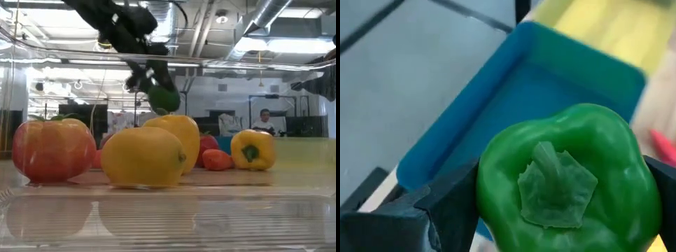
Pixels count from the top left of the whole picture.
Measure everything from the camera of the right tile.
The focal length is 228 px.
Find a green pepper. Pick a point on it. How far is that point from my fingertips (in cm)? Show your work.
Where the fingertips would meet: pixel (562, 167), depth ~ 11.0 cm
Green pepper: pixel (569, 189), depth ~ 8.1 cm
Ahead = object depth - fingertip depth = 8.1 - 11.0 = -2.9 cm
Right of the fingertips ~ 0.0 cm
Down from the fingertips ~ 0.3 cm
Total distance = sqrt(ahead**2 + right**2 + down**2) = sqrt((-2.9)**2 + 0.0**2 + 0.3**2) = 2.9 cm
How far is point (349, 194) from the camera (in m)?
1.030
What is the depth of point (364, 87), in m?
1.261
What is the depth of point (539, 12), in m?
0.334
